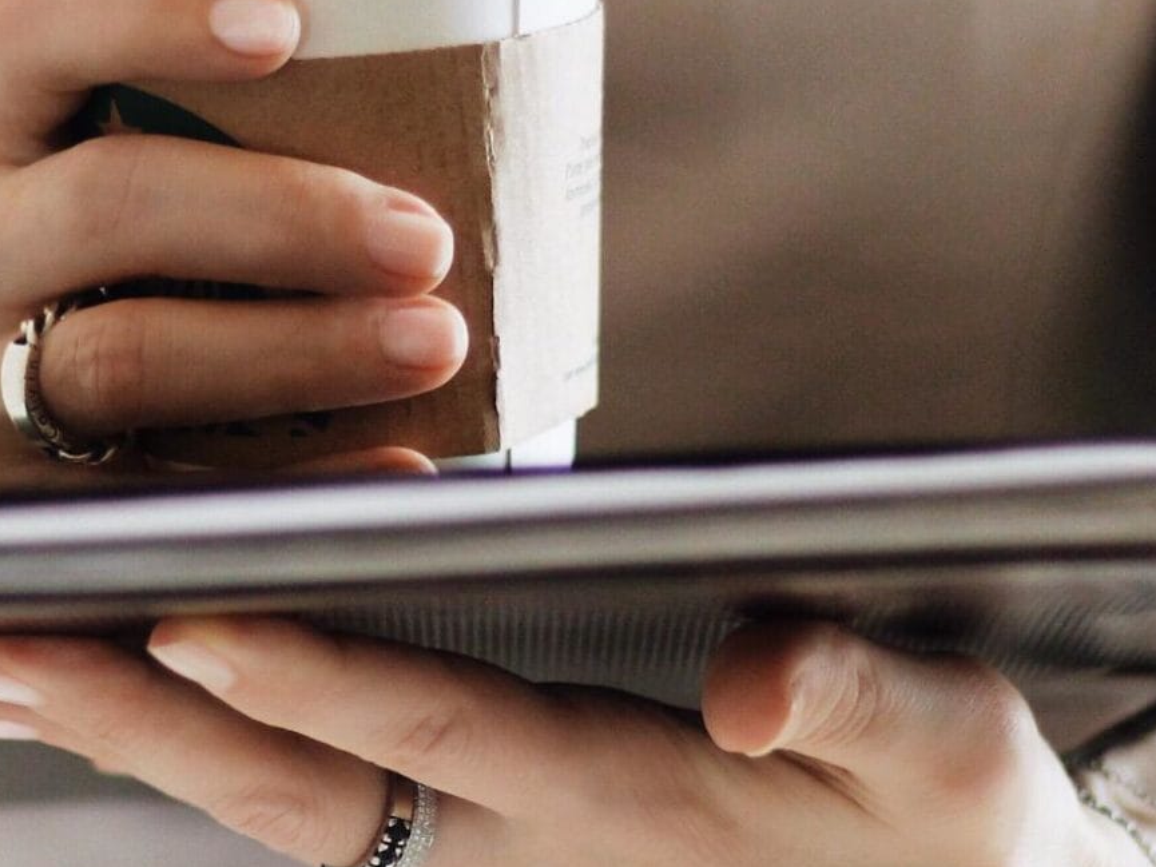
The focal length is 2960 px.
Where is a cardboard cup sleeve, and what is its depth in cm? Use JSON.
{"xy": [484, 193], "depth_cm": 45.9}
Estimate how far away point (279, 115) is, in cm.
45.6
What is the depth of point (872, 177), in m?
0.614
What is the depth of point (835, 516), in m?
0.331
